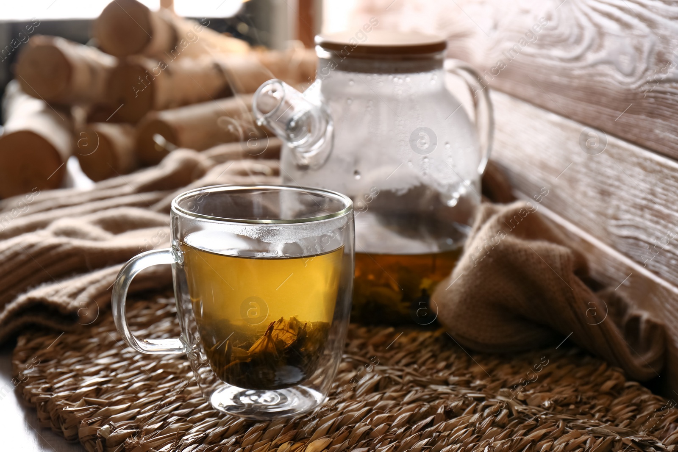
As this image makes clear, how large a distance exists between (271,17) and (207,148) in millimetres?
847

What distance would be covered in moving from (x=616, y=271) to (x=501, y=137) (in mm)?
389

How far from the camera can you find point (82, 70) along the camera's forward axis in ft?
3.97

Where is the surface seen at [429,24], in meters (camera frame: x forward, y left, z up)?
(1.23, -0.17, 0.38)

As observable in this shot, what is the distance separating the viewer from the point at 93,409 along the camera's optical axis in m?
0.49

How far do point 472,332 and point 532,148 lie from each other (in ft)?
1.19

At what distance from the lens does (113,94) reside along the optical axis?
1.29 metres

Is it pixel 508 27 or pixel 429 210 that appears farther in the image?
pixel 508 27

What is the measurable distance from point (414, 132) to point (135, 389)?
0.35 meters

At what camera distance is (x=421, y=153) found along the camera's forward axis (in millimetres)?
656

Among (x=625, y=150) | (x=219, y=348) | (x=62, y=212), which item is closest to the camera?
(x=219, y=348)

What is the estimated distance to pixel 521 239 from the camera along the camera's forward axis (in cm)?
64

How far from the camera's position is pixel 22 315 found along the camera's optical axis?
2.02 feet

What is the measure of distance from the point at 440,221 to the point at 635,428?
0.87 feet

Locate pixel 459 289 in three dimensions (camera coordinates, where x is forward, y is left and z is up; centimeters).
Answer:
(60, -11, -6)

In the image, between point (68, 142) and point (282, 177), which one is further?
point (68, 142)

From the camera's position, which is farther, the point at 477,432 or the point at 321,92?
the point at 321,92

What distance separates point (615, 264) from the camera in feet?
2.15

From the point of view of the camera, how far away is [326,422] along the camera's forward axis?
0.47m

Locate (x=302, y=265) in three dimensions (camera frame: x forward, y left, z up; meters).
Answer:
(0.45, 0.02, -0.03)

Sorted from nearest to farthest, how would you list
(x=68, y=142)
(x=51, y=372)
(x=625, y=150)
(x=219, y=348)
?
(x=219, y=348) < (x=51, y=372) < (x=625, y=150) < (x=68, y=142)

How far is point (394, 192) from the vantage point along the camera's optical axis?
0.66m

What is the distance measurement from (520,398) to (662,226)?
0.21 m
